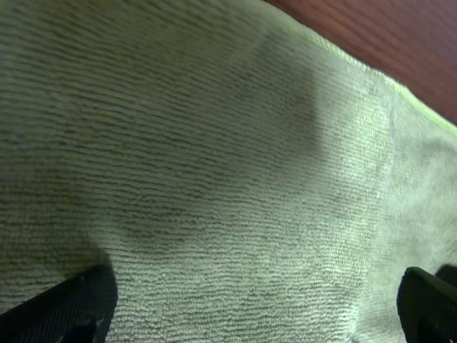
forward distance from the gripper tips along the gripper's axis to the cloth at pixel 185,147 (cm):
3.3
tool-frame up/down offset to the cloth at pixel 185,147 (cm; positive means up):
3.1
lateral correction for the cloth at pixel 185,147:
left
